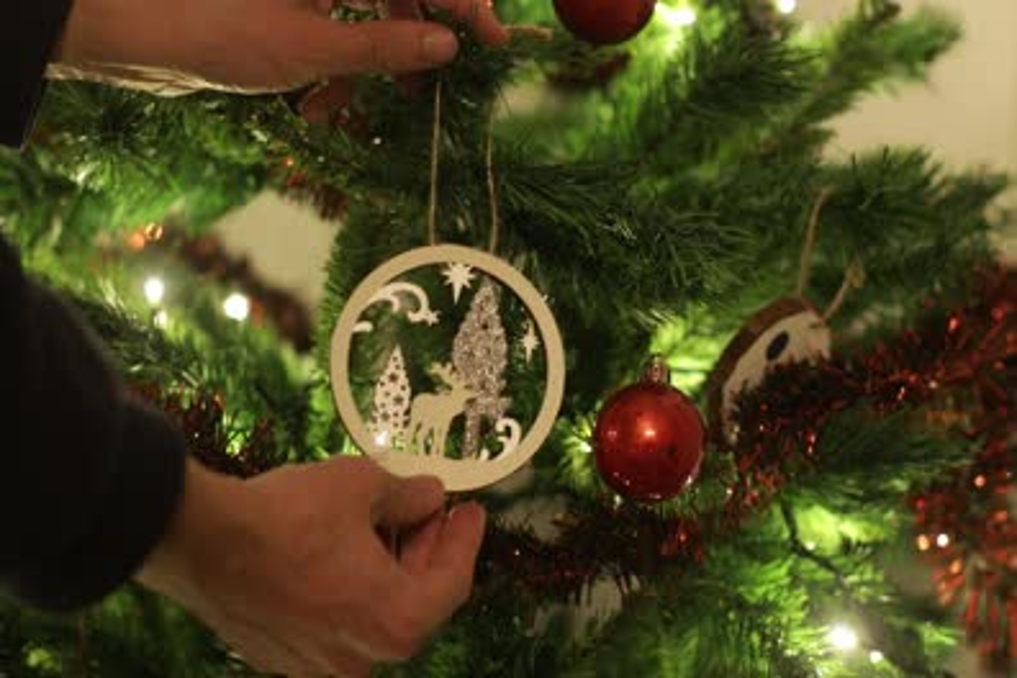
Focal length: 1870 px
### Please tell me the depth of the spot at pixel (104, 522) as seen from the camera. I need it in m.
0.550

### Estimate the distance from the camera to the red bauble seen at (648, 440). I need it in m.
0.720

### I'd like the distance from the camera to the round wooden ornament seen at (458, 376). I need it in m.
0.718

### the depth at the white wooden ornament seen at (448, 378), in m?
0.717

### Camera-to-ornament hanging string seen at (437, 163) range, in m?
0.735

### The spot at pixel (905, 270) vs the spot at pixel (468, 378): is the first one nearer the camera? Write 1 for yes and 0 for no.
0

